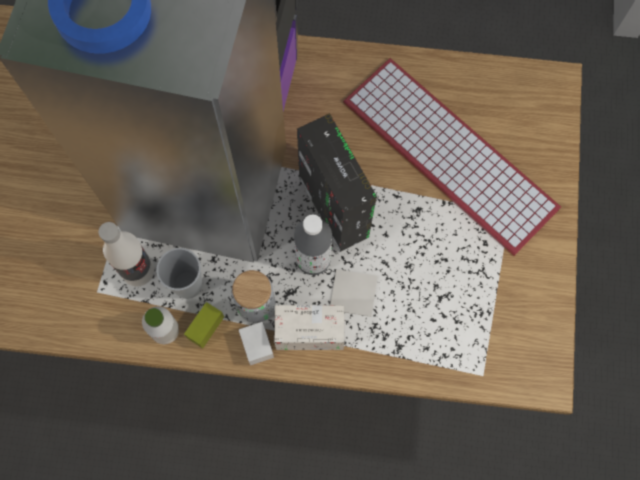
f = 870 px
Euclidean distance the box seen at (335, 182) to the block seen at (256, 343) (feet) = 1
nearer item, the box seen at (335, 182) vs pixel (171, 379) = box seen at (335, 182)
line length the bottle seen at (126, 255) to pixel (591, 86) (feet) = 6
Distance (pixel (250, 360), pixel (390, 112)) (feet) = 2
the block seen at (256, 343) depth (feet) = 5
greater camera distance (pixel (328, 74), the bottle seen at (126, 255)) = pixel (328, 74)
